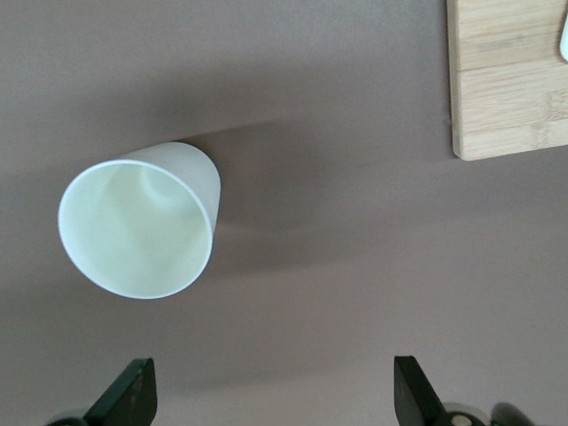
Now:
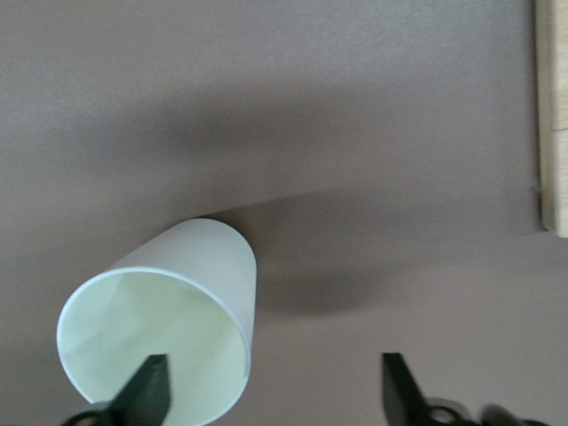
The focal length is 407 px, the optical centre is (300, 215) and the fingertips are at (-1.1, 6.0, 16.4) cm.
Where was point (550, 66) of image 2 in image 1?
[454, 18]
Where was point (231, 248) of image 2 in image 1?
[201, 162]
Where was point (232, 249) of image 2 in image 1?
[201, 163]
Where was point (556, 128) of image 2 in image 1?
[459, 69]
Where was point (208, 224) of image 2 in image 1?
[182, 146]
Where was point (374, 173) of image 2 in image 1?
[319, 108]
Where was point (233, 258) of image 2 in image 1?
[202, 169]
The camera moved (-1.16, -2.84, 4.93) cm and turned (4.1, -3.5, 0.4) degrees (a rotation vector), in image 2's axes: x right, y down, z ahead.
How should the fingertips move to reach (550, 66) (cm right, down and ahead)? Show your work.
In image 1: (454, 18)
Lens distortion: small
Without the rotation = (454, 18) rotated by (-4.1, 3.5, -0.4) degrees = (476, 47)
Parallax in x = 476 − 550 = -74 px
Pixels from centre = 476 − 300 = 176 px
Depth = (focal length × move right − pixels from centre × move ahead) ÷ parallax = (407 × (-1.16) − 176 × 4.93) ÷ (-74) = (-472.12 − 867.68) ÷ (-74) = -1339.8 ÷ (-74) = 18.1 cm
Right of the camera ≈ 11.3 cm
Down from the camera ≈ -6.7 cm
From the fingertips = (right, down, depth) − fingertips = (11.3, -6.7, 18.1) − (-1.1, 6.0, 16.4) = (12.4, -12.7, 1.7) cm
If I closed now, would that point be between the fingertips? no
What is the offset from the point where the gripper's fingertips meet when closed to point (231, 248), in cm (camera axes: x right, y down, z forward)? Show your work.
In image 1: (201, 162)
Lens distortion: small
Without the rotation = (201, 162) rotated by (-4.1, 3.5, -0.4) degrees = (227, 192)
Parallax in y = 192 − 248 = -56 px
Pixels from centre = 192 − 215 = -23 px
Depth = (focal length × move down − pixels from centre × move ahead) ÷ parallax = (407 × (-2.84) − (-23) × 4.93) ÷ (-56) = (-1155.88 − (-113.39)) ÷ (-56) = -1042.49 ÷ (-56) = 18.6 cm
Right of the camera = (x − centre x) × depth ÷ focal length = (231 − 300) × 18.6 ÷ 407 = -3.2 cm
Down from the camera = (y − centre y) × depth ÷ focal length = (248 − 215) × 18.6 ÷ 407 = 1.5 cm
From the fingertips = (right, down, depth) − fingertips = (-3.2, 1.5, 18.6) − (-1.1, 6.0, 16.4) = (-2.1, -4.5, 2.2) cm
If I closed now, would that point be between the fingertips? no
